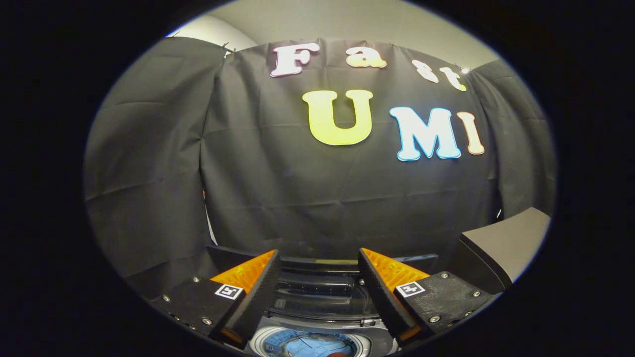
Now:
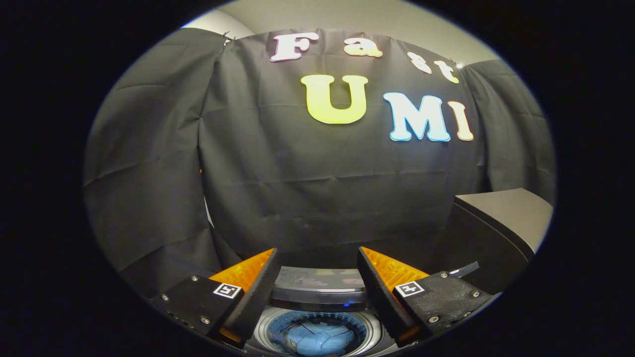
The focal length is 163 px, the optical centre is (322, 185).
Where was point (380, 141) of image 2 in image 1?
[387, 162]
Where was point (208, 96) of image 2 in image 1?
[208, 115]
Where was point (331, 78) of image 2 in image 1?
[334, 94]
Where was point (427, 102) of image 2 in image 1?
[436, 116]
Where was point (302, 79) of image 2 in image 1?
[304, 96]
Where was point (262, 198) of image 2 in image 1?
[265, 222]
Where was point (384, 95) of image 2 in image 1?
[390, 110]
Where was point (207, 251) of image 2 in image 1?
[211, 268]
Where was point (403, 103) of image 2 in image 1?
[410, 119]
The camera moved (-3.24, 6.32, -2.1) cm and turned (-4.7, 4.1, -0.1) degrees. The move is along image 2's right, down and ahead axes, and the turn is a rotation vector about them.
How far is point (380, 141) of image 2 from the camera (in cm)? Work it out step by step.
Same point in image 1: (387, 162)
Lens distortion: too large to triangulate
Depth ≈ 72.5 cm
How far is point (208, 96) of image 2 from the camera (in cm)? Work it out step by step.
Same point in image 1: (208, 115)
Lens distortion: too large to triangulate
Depth ≈ 52.4 cm
